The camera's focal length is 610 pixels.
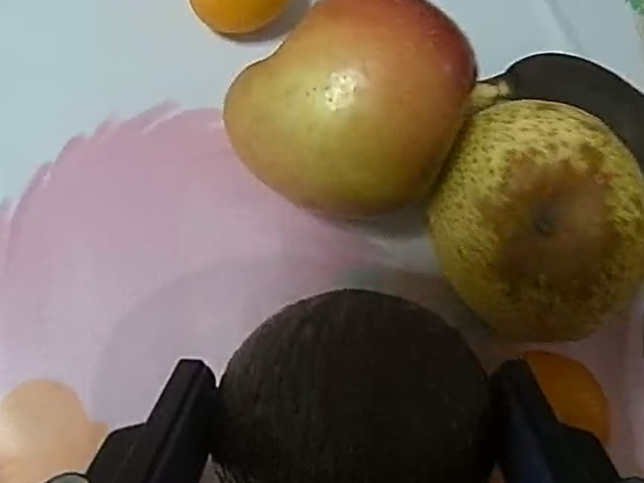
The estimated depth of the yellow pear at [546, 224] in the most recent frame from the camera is 6.0 inches.
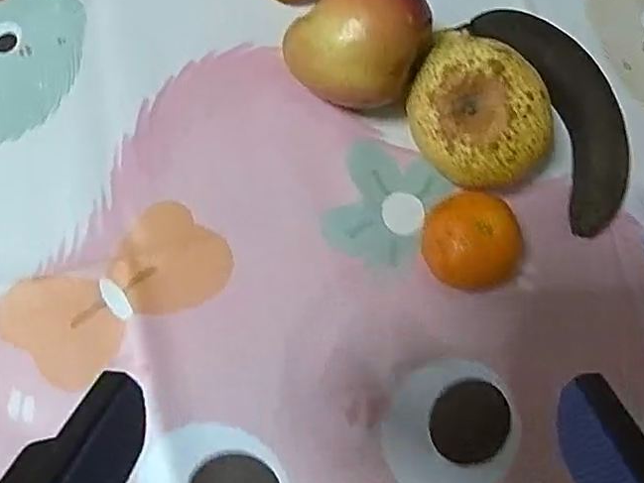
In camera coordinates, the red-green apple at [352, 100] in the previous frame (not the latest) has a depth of 5.5 inches.
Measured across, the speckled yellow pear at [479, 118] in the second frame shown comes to 2.7 inches.
